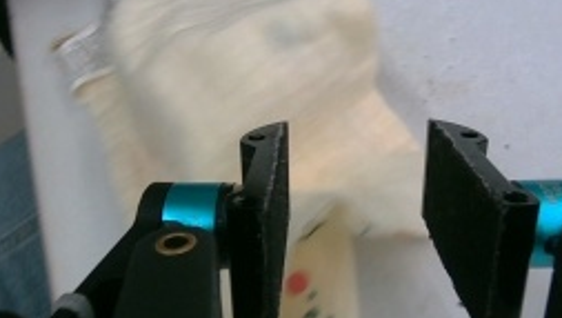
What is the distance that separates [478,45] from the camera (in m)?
0.20

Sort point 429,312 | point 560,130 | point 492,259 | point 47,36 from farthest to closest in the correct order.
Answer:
point 47,36, point 560,130, point 429,312, point 492,259

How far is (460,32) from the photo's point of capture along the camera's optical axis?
209 mm

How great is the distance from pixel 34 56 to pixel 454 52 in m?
0.22

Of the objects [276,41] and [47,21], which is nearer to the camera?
[276,41]

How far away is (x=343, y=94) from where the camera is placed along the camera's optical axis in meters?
0.19

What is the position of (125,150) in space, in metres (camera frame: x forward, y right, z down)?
(0.214, -0.067, -0.004)

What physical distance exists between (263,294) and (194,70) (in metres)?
0.13

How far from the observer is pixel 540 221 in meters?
0.08

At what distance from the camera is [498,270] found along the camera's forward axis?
75mm

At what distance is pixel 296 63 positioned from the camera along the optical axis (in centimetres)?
18.8

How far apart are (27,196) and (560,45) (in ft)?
1.05

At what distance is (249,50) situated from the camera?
19.1 centimetres

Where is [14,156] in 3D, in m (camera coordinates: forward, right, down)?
(0.345, -0.185, -0.002)

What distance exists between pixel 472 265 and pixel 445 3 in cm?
16.9

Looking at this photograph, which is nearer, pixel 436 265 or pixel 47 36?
pixel 436 265

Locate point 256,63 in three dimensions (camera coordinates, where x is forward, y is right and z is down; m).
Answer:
(0.190, -0.009, -0.038)

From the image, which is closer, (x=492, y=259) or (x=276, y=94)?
(x=492, y=259)

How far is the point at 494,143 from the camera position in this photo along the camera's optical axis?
7.07 inches

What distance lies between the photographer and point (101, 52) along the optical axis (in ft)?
0.84

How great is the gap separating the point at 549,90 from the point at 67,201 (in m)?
0.21

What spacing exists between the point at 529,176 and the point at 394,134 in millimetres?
51

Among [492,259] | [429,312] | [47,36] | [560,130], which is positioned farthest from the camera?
[47,36]
